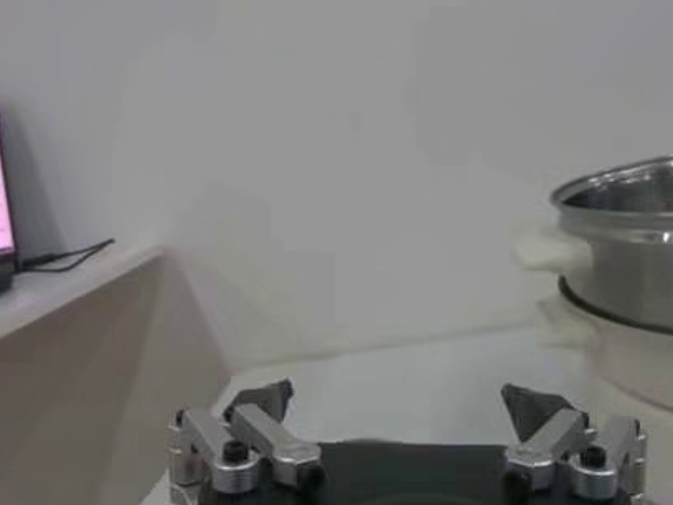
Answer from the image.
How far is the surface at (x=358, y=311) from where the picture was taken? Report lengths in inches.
30.0
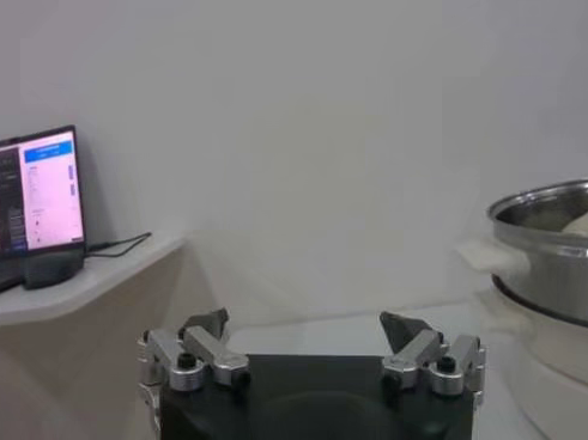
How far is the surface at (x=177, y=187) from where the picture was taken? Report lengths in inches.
30.2
